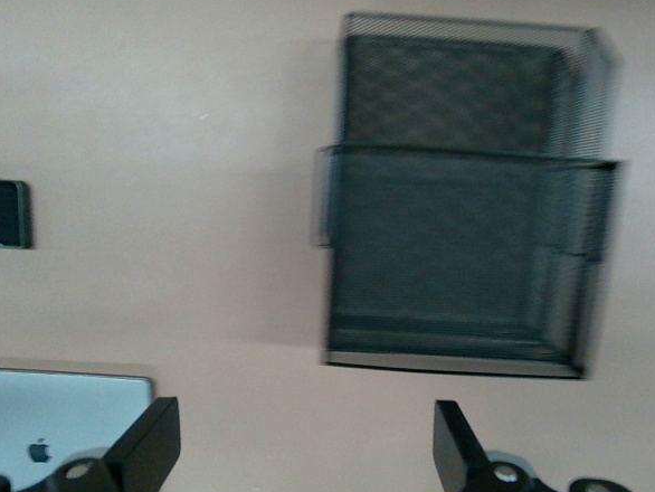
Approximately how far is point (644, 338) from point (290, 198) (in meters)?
0.478

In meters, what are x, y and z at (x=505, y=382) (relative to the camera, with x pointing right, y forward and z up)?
(0.230, 0.546, -0.177)

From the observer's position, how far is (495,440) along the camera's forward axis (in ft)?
1.831

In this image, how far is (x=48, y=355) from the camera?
571 millimetres

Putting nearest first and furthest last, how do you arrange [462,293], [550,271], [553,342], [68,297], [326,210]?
[326,210] → [553,342] → [550,271] → [462,293] → [68,297]

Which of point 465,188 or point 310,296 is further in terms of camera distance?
point 310,296

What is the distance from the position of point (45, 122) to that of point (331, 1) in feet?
1.209

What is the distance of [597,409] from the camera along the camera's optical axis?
0.545 meters

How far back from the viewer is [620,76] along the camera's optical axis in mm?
487

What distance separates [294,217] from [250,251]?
0.069m

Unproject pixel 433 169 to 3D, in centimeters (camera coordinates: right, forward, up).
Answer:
(12.4, 50.4, 8.9)

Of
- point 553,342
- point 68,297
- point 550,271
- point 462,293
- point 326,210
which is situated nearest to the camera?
point 326,210

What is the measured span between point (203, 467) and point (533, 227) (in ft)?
1.742

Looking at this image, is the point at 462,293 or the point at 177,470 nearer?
the point at 462,293

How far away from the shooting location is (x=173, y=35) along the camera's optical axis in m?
0.505

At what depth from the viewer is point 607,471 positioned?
557 mm

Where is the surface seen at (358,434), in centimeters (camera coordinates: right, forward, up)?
(4.1, 56.6, -24.9)

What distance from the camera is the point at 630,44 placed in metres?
0.482

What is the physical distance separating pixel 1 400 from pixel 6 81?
409mm

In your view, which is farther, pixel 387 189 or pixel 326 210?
pixel 387 189

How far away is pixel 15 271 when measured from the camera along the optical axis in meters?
0.556

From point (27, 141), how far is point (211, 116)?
229mm

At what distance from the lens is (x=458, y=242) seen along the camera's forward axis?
0.514 m
